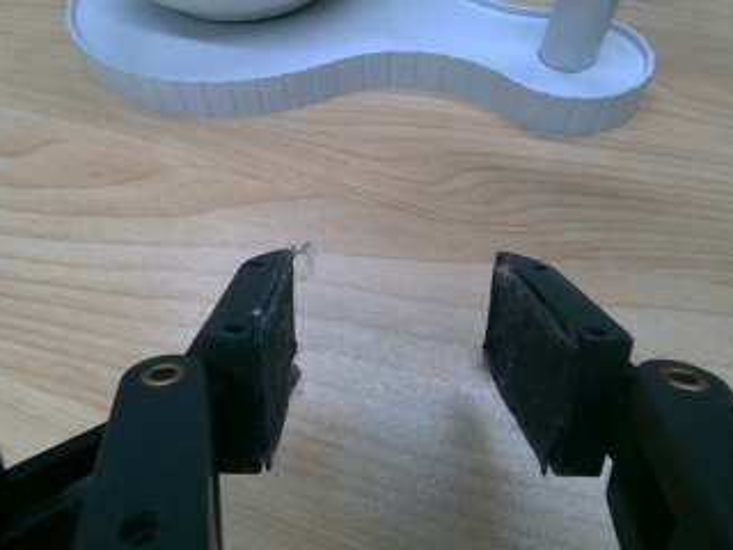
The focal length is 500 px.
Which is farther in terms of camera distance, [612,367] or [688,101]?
[688,101]

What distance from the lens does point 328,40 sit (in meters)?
0.193

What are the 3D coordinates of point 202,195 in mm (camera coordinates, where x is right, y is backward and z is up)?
(-55, -165, 26)

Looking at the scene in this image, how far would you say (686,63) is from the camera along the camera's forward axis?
7.85 inches

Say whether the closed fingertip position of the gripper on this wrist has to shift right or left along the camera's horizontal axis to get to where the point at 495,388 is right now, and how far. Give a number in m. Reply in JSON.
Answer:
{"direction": "right", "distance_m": 0.026}

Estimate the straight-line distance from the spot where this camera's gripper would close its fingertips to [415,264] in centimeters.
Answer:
3.6

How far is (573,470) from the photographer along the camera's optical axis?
0.262 feet

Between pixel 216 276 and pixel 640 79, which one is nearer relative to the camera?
pixel 216 276

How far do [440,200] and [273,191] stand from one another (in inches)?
2.16

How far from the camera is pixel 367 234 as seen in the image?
0.501 feet

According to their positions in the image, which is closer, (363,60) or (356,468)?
(356,468)

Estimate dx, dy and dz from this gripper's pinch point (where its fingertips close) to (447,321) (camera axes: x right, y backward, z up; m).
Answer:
(0.016, -0.022, -0.004)

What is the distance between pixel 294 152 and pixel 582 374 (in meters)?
0.130

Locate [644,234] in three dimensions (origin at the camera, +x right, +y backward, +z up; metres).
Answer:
(0.083, -0.150, 0.012)

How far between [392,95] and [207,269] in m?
0.100

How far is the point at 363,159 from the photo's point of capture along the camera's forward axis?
0.565 feet

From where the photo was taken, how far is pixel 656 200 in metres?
0.158

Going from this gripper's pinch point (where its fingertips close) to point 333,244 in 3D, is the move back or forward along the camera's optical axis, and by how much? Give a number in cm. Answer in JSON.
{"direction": "forward", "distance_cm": 3.9}

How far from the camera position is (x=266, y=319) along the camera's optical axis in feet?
0.263

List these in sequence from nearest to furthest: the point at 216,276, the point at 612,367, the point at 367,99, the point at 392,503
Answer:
1. the point at 612,367
2. the point at 392,503
3. the point at 216,276
4. the point at 367,99

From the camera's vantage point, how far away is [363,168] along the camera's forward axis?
0.170m

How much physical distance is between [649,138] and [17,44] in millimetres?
274

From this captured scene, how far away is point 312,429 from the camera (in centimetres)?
11.9

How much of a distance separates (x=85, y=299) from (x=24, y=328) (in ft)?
0.059

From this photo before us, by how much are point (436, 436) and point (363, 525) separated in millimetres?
26

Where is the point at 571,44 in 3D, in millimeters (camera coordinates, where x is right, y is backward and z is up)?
(70, -171, 78)

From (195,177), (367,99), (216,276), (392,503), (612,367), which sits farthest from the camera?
(367,99)
